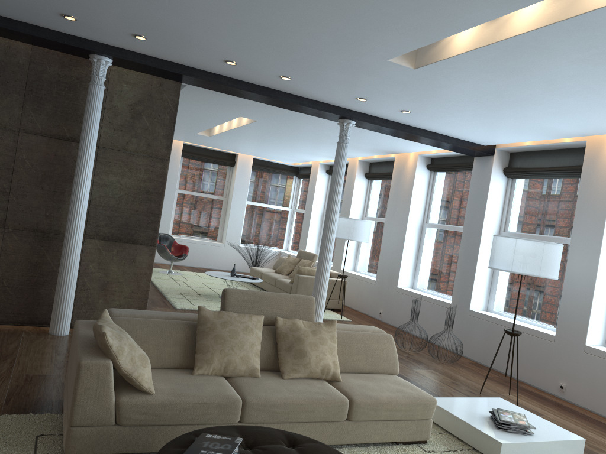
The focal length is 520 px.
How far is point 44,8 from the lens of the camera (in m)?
4.47

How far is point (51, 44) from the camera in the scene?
519 centimetres

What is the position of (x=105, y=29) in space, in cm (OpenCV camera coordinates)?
(-180, -180, 480)

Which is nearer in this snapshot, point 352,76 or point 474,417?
point 474,417

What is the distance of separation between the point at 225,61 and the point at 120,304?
2.91 m

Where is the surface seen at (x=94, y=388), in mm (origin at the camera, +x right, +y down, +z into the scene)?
(-1167, 908, 2945)

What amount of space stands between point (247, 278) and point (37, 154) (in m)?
4.44

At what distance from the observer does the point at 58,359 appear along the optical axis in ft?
15.3

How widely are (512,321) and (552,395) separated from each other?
1.08 m

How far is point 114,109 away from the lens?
574 cm

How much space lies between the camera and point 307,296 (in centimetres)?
431

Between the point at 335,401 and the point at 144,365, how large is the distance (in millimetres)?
1307

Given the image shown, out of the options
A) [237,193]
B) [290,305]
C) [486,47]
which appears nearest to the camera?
[486,47]

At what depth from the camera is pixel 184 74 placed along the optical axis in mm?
5601

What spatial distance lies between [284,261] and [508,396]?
6.10 meters

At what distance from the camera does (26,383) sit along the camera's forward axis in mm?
3978

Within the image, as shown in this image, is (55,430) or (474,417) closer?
(55,430)

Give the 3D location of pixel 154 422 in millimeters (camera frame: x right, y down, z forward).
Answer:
(-876, 1152, 3090)

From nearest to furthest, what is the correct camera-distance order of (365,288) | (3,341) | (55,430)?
(55,430)
(3,341)
(365,288)

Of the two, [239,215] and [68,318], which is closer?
[68,318]

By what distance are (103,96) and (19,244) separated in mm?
1766

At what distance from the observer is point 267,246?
46.5 feet

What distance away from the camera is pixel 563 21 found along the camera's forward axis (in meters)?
3.20
